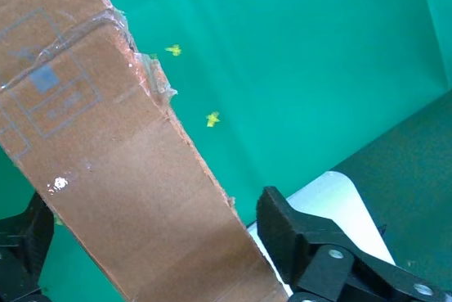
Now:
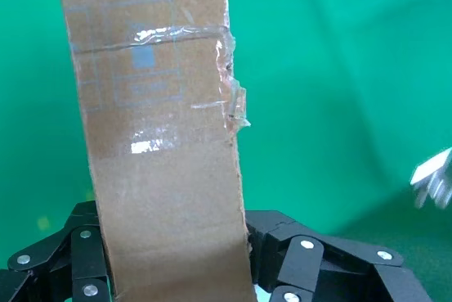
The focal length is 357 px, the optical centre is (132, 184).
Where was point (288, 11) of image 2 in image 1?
out of view
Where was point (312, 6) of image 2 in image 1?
out of view
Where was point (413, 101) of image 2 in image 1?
out of view
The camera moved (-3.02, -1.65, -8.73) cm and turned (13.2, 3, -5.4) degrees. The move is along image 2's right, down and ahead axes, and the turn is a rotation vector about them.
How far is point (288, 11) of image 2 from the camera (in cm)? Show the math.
Match in image 1: out of view, so can't triangulate
Estimated depth ≈ 52.3 cm
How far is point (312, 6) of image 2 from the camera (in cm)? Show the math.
Match in image 1: out of view, so can't triangulate
Estimated depth ≈ 53.4 cm
